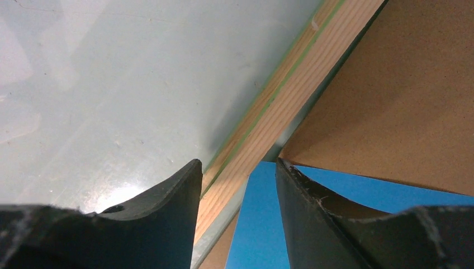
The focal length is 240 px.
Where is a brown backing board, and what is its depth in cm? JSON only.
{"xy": [385, 129], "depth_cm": 14.8}
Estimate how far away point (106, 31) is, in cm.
13.2
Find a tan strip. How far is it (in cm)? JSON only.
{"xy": [356, 11], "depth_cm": 10.8}
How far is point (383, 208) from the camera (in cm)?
17.0
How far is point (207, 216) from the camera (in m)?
0.151
